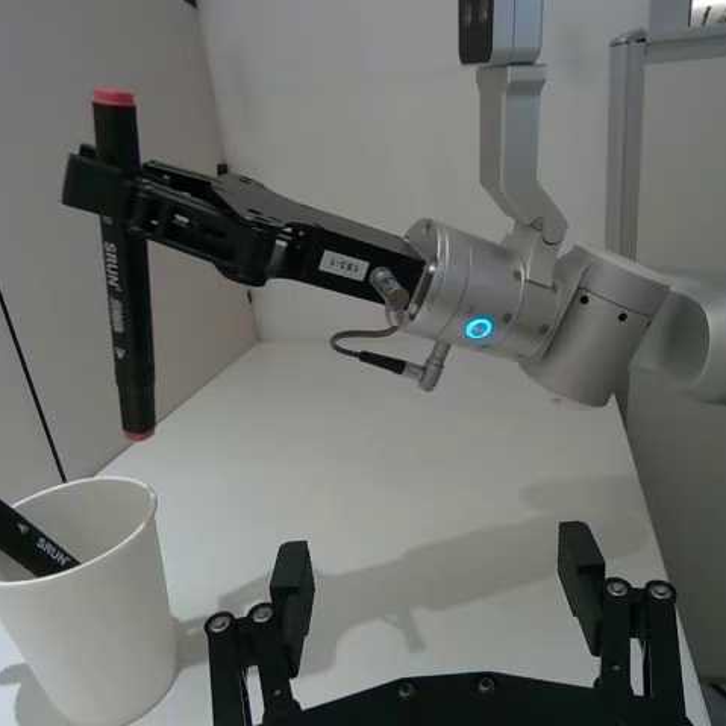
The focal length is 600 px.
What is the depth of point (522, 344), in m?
0.312
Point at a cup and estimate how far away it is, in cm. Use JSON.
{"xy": [81, 607], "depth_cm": 27.8}
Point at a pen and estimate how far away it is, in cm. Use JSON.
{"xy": [123, 323], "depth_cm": 25.9}
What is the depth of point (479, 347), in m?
0.310
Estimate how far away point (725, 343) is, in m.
0.314
